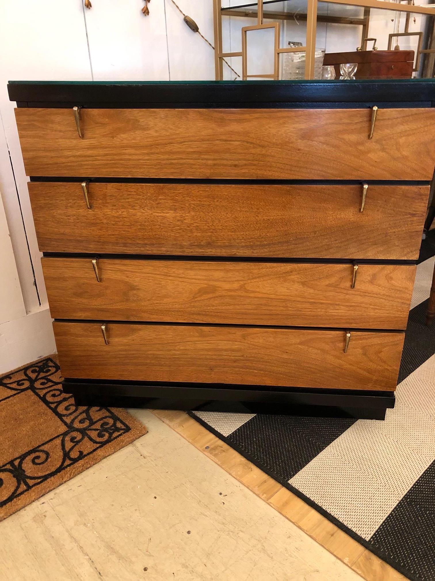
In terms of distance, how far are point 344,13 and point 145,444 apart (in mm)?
1562

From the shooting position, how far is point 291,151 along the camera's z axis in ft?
2.82

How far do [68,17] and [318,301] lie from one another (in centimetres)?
99

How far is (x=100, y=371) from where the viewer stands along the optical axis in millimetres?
1115

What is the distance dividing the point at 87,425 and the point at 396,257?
86 cm

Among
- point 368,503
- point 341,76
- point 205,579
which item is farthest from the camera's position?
point 341,76

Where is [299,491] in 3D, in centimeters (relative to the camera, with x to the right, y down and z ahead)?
(18, 43, 94)

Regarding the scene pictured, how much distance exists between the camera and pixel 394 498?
3.04 ft

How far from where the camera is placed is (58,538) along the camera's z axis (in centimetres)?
85

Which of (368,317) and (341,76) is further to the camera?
(341,76)

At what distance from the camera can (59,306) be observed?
3.42ft

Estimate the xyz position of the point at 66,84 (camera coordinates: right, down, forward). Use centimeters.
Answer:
(-29, -40, 84)

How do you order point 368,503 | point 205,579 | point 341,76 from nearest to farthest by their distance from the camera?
point 205,579
point 368,503
point 341,76

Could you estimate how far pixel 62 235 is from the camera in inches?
38.2

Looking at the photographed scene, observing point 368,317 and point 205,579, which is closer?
point 205,579

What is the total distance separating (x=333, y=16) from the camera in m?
1.51

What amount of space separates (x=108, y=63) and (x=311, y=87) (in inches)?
27.9

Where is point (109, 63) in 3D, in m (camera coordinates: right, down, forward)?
(-0.31, -0.65, 1.25)

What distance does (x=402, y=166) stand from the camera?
854mm

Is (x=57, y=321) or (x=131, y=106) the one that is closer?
(x=131, y=106)

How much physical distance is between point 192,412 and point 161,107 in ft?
2.49

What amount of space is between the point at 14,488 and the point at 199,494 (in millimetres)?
406

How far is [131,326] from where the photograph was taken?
105 centimetres
